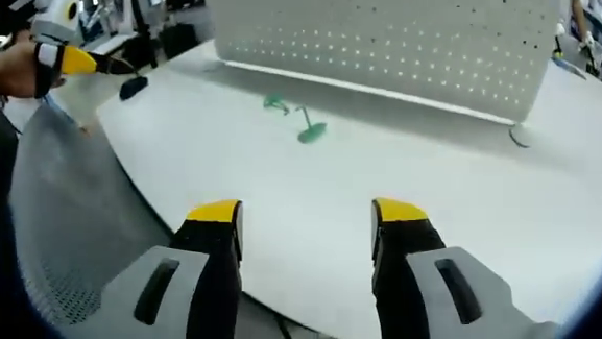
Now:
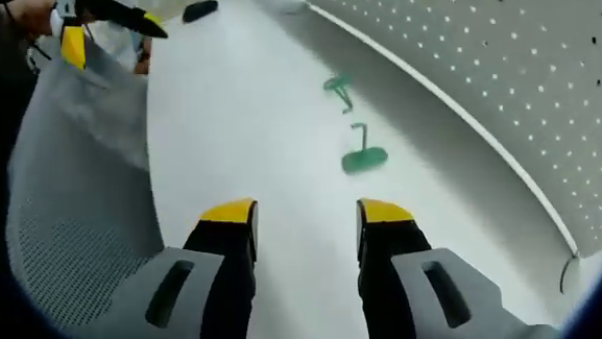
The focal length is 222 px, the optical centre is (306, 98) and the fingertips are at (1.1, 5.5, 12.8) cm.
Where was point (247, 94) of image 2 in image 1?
[207, 128]
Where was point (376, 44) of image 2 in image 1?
[292, 73]
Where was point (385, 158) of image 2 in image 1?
[328, 127]
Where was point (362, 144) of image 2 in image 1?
[307, 123]
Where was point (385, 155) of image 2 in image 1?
[328, 126]
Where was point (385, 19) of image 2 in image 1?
[300, 52]
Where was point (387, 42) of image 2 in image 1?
[303, 68]
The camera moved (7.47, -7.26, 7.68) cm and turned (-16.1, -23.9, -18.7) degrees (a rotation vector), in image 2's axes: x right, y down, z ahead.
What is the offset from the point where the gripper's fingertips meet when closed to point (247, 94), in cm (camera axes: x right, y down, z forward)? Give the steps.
Same point in image 1: (207, 128)
Lens distortion: too large to triangulate
Estimated depth ~ 28.2 cm
Right of the camera ~ -7.7 cm
Down from the camera ~ -0.5 cm
Offset = (right, down, depth) - fingertips = (-7.7, -0.5, 28.2) - (1.1, 5.5, 12.8) = (-8.8, -6.0, 15.4) cm
Between the fingers? no
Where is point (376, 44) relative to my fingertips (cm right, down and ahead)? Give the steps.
Same point in image 1: (292, 73)
Lens distortion: too large to triangulate
Estimated depth ~ 33.1 cm
Right of the camera ~ 11.0 cm
Down from the camera ~ -8.6 cm
Offset = (right, down, depth) - fingertips = (11.0, -8.6, 33.1) - (1.1, 5.5, 12.8) = (9.9, -14.1, 20.3) cm
Between the fingers? no
